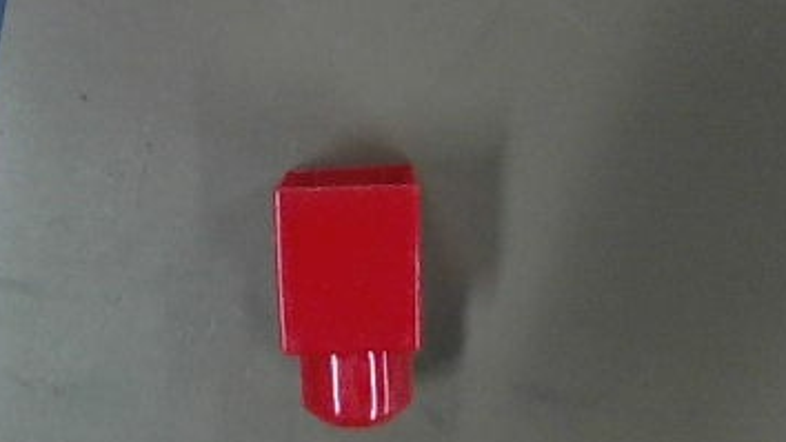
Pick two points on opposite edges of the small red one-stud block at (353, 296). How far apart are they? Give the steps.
Actual size ≈ 3.1 cm
Edges: (278, 296), (422, 296)
Apparent size = 422 - 278 = 144 px
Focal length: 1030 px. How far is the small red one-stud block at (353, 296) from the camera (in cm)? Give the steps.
Distance from the camera = focal length * actual size / apparent size = 1030 * 3.1 / 144 = 22.2 cm
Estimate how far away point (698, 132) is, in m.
0.237
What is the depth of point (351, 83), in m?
0.240
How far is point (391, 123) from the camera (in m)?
0.242
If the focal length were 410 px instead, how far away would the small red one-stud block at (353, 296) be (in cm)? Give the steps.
Distance from the camera = focal length * actual size / apparent size = 410 * 3.1 / 144 = 8.8 cm
